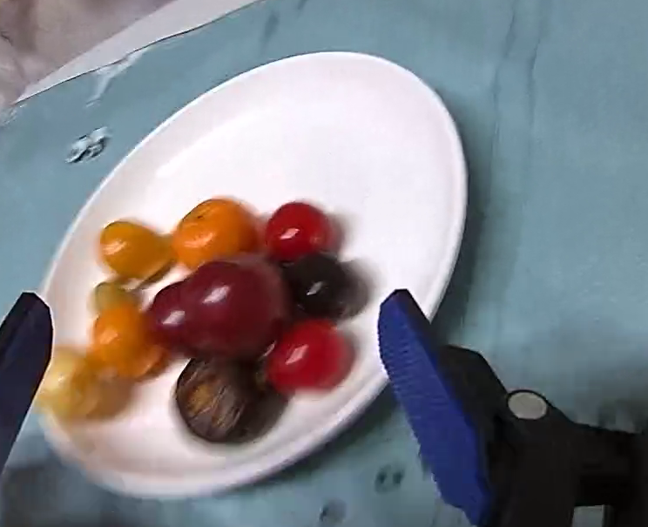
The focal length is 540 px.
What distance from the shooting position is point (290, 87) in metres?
0.31

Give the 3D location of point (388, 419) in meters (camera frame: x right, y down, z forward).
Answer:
(0.026, 0.061, 0.201)

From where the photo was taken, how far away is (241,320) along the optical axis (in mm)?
195

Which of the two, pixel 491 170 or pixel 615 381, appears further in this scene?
pixel 491 170

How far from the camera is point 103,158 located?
421 millimetres

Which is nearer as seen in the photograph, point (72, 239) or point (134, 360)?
point (134, 360)

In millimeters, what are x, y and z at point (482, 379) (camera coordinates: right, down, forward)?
(29, 22, 93)

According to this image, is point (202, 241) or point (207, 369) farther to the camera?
point (202, 241)

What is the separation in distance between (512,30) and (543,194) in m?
0.11

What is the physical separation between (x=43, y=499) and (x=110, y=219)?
7.38 inches

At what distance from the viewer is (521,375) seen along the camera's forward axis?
18.4 centimetres

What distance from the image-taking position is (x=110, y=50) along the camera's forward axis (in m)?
0.58

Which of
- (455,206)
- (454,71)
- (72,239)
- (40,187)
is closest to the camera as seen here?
(455,206)

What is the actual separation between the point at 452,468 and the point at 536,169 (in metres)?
0.17

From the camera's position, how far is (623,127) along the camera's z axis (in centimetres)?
20.2

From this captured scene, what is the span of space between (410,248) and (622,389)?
10.8 cm

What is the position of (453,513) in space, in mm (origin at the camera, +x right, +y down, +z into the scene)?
(48, 88, 170)

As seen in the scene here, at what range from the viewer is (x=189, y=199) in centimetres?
32.5

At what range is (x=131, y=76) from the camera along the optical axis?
48.9 cm

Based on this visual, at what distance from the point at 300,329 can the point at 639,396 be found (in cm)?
12.8

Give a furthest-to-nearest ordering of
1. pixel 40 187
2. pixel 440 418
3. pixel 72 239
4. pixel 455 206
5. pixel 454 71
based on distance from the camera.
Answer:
pixel 40 187 > pixel 72 239 > pixel 454 71 > pixel 455 206 > pixel 440 418

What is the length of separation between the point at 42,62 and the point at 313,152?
1.19m

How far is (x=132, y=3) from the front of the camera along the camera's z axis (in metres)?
1.02
